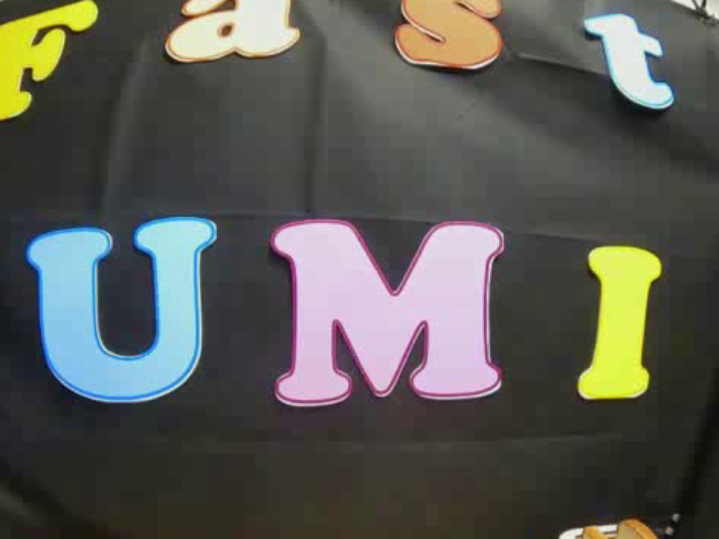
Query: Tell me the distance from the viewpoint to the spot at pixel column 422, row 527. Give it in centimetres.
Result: 71.8
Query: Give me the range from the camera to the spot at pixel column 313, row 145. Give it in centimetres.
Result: 78.1
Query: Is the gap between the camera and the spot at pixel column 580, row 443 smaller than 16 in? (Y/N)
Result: N
